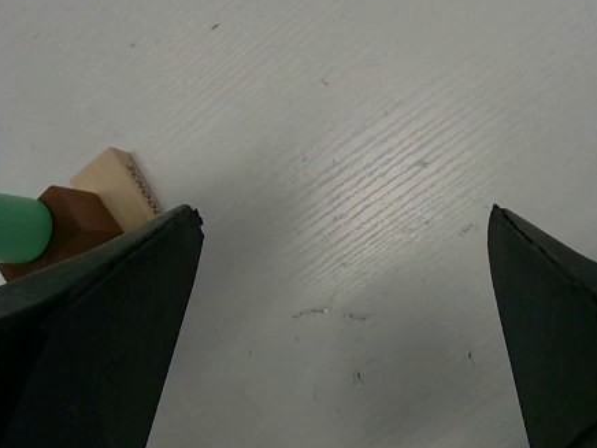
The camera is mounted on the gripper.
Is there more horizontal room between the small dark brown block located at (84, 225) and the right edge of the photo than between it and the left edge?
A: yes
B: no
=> A: yes
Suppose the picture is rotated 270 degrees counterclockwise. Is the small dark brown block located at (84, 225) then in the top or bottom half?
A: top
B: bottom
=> A: top
